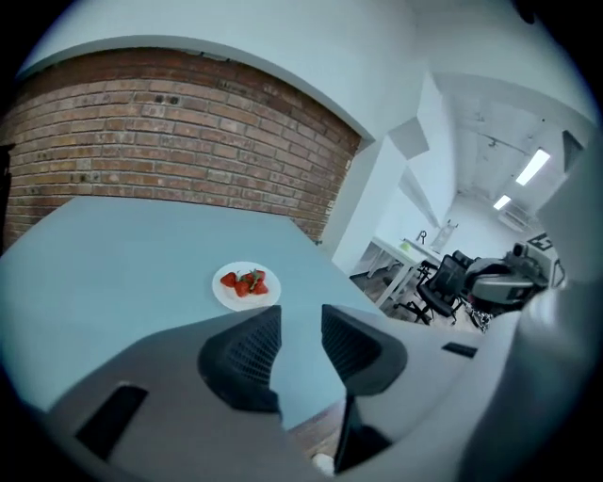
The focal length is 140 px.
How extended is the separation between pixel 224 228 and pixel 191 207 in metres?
0.22

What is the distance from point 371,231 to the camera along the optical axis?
110.8 cm

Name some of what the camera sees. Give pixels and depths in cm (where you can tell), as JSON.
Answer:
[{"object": "plate", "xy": [247, 302], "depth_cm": 25.9}, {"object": "brick wall", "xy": [170, 132]}]

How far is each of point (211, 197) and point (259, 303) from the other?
56.7 cm

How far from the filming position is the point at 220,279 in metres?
0.28

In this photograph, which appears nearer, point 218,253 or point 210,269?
point 210,269

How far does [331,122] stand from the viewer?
26.39 inches

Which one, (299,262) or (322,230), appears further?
(322,230)

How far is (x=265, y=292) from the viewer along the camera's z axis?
288 mm

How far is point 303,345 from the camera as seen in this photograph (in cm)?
22.6

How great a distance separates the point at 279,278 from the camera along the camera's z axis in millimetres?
368

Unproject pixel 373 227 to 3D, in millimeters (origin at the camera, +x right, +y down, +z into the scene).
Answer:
(594, -95, 1092)

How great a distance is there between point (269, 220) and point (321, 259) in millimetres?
328

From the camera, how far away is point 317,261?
0.51 metres

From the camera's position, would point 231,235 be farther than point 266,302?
Yes

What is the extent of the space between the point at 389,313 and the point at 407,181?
1656 millimetres

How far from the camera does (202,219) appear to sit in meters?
0.47

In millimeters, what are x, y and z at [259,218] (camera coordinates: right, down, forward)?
(-202, -97, 671)
